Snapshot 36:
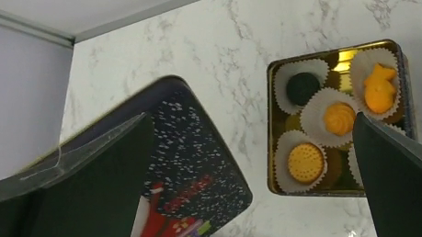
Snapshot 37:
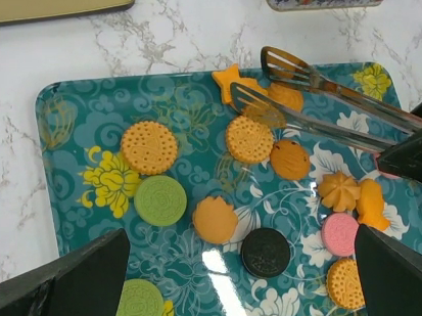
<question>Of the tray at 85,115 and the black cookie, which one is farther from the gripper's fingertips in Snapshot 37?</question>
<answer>the tray</answer>
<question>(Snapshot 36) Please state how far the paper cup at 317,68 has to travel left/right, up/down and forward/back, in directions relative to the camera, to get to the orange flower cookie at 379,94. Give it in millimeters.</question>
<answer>right: 63 millimeters, down: 31 millimeters and back: 54 millimeters</answer>
